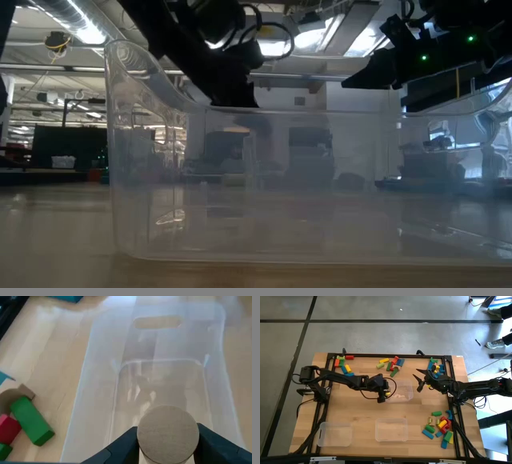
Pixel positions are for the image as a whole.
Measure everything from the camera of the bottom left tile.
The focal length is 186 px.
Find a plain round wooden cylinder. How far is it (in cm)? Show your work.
Position in the image: (168, 435)
Opposite edges: (137, 435), (199, 435)
Apparent span = 199 − 137 = 62 px
True span ≈ 2.8 cm
Distance from the camera = focal length × true span / apparent span = 186 × 2.8 / 62 = 8.4 cm
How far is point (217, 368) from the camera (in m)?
0.251
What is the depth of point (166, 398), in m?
0.239
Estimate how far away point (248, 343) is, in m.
0.265
